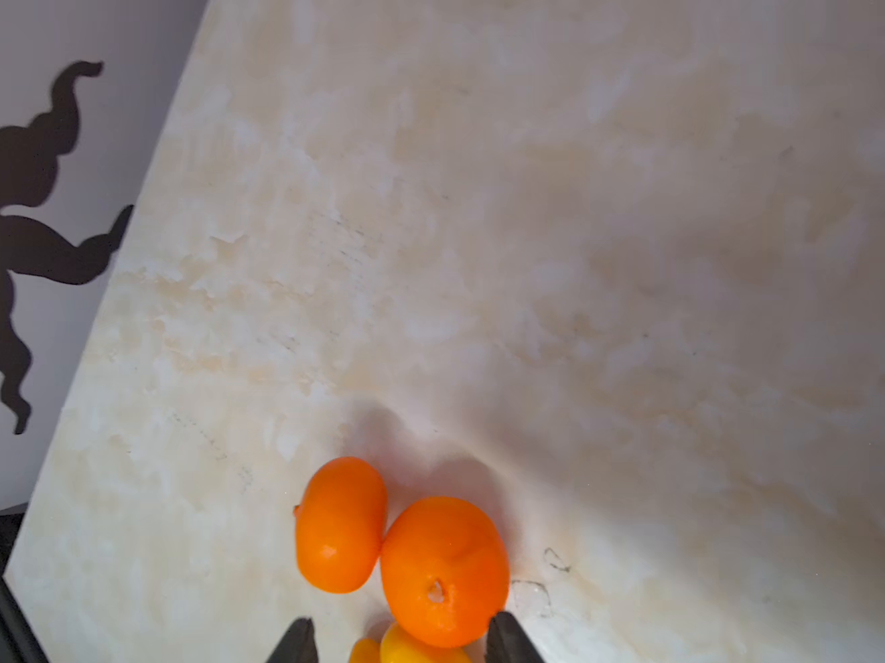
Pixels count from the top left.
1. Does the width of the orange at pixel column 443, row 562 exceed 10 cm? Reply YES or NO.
NO.
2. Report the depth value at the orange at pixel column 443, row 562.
13.9 cm.
